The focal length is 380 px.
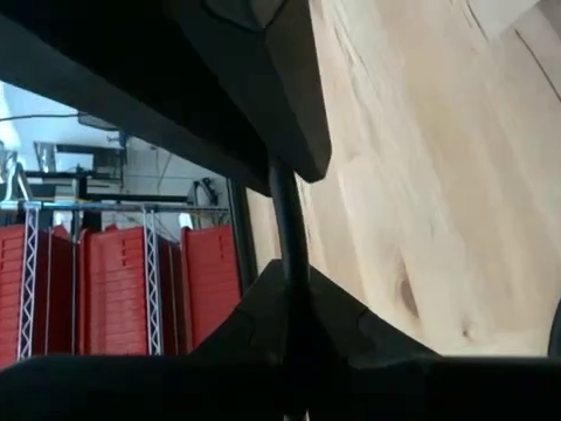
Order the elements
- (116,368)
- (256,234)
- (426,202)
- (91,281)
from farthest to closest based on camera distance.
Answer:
(91,281)
(256,234)
(426,202)
(116,368)

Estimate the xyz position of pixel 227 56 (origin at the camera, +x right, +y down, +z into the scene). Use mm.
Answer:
(-9, -26, 64)

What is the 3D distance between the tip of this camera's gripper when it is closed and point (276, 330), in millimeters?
45

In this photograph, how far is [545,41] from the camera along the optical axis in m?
0.176

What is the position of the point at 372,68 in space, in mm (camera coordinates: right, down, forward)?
(65, -102, 275)

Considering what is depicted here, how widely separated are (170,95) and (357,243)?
0.781 ft

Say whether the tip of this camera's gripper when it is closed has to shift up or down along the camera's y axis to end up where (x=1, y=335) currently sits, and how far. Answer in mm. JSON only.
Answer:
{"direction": "down", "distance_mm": 266}

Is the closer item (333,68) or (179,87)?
(179,87)

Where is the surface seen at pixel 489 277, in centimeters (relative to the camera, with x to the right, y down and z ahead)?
(10.8, 3.5, 20.1)

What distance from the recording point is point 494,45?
0.642ft

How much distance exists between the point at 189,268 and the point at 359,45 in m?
0.960

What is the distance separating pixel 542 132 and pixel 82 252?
1.111m

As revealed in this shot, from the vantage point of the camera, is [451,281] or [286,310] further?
[451,281]

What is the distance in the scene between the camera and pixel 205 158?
0.089 m

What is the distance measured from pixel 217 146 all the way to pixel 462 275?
0.595 ft

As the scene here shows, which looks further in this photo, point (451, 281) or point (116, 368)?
point (451, 281)

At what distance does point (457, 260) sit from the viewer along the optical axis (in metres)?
0.217

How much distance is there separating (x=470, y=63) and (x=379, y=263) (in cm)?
13.7

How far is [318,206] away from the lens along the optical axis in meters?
0.338

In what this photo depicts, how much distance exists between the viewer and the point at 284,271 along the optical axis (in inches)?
3.61

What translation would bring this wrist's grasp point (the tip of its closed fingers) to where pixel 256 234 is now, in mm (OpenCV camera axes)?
(-33, 9, 347)

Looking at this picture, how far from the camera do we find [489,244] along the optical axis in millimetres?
201

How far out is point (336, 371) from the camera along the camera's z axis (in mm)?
66

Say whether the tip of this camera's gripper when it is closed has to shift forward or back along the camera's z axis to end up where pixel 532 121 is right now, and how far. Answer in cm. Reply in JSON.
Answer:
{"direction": "forward", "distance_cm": 7.2}

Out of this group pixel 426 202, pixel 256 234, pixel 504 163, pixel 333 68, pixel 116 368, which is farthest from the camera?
pixel 256 234

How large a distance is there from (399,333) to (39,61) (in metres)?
0.077

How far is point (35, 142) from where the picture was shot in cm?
315.9
